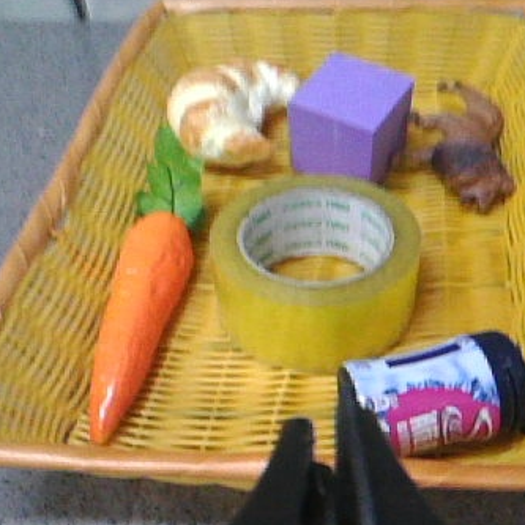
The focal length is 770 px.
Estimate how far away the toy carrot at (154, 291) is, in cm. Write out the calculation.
True span ≈ 3.7 cm
Edge pixels: (113, 279), (180, 300)
Span in pixels = sqrt((180 - 113)^2 + (300 - 279)^2) = 70 px
Depth = focal length * true span / span in pixels = 770 * 3.7 / 70 = 40.7 cm
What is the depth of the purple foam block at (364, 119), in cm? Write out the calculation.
True span ≈ 7.5 cm
Edge pixels: (288, 108), (405, 125)
Span in pixels = sqrt((405 - 288)^2 + (125 - 108)^2) = 118 px
Depth = focal length * true span / span in pixels = 770 * 7.5 / 118 = 48.9 cm
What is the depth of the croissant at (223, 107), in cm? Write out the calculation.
True span ≈ 6.1 cm
Edge pixels: (174, 88), (262, 122)
Span in pixels = sqrt((262 - 174)^2 + (122 - 88)^2) = 94 px
Depth = focal length * true span / span in pixels = 770 * 6.1 / 94 = 50.0 cm
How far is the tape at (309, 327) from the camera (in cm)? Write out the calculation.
True span ≈ 10.1 cm
Edge pixels: (213, 268), (416, 279)
Span in pixels = sqrt((416 - 213)^2 + (279 - 268)^2) = 203 px
Depth = focal length * true span / span in pixels = 770 * 10.1 / 203 = 38.3 cm
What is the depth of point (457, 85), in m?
0.543
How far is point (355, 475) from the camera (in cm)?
9.3
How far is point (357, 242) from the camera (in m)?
0.443
